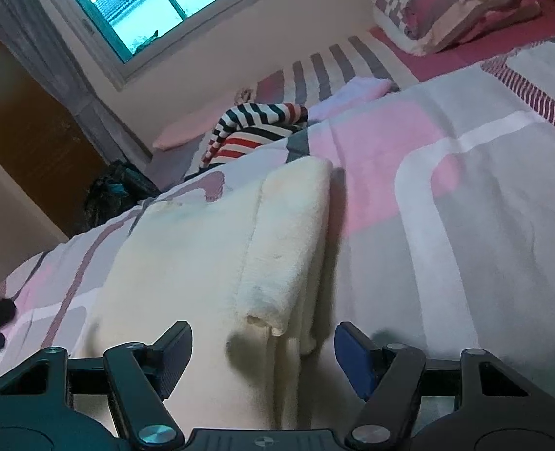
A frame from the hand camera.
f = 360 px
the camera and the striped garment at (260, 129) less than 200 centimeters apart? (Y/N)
Y
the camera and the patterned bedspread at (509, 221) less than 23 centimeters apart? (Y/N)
Y
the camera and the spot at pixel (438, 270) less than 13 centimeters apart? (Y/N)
N
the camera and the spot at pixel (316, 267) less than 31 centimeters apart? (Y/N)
Y
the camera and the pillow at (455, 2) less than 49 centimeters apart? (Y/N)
N
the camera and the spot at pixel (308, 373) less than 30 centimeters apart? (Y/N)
Y
